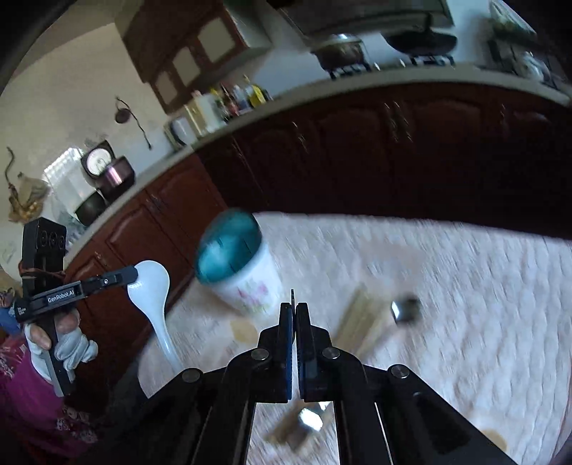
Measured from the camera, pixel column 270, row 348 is 8.8cm away.
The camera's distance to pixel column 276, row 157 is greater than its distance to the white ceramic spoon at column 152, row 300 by 80.1cm.
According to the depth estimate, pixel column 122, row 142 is 118.2cm from the camera.
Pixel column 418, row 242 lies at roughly 27.8cm from the camera.
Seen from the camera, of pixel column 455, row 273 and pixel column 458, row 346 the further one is pixel column 455, row 273.
